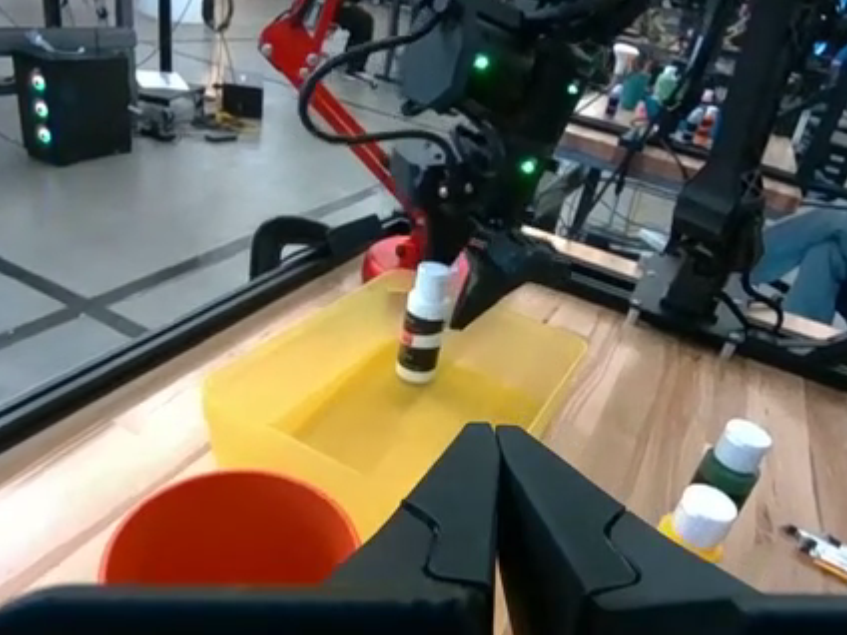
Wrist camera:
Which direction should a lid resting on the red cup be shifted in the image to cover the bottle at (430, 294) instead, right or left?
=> right
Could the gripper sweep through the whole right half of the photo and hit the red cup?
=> no
